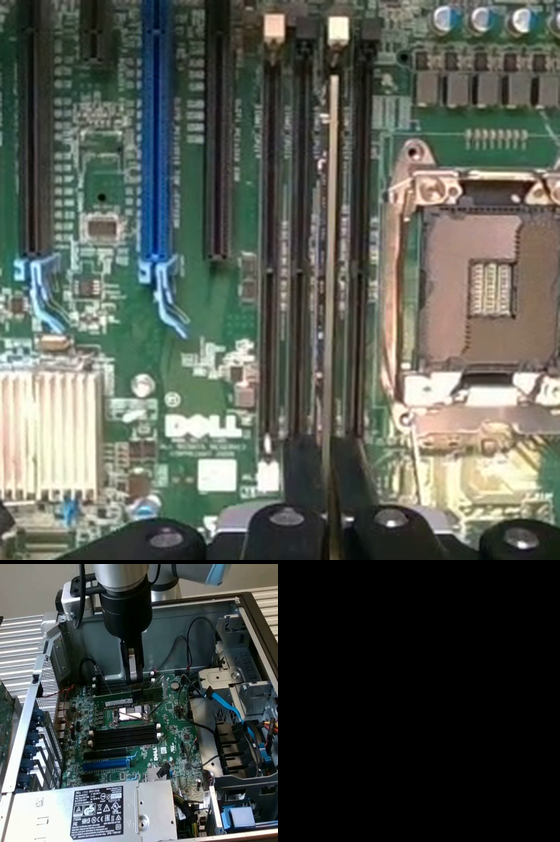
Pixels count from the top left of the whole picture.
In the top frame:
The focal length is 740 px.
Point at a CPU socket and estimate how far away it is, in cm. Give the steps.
Location: (493, 290)
Edge pixels: (486, 425), (493, 170)
Size in the image = √((493 − 486)² + (425 − 170)²) = 255 px
True size ≈ 8.7 cm
Distance = focal length × true size ÷ size in the image = 740 × 8.7 ÷ 255 = 25.2 cm
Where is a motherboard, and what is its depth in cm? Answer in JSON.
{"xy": [100, 194], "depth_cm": 25.2}
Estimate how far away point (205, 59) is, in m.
0.244
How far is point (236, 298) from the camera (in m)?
0.256
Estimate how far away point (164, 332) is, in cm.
25.6
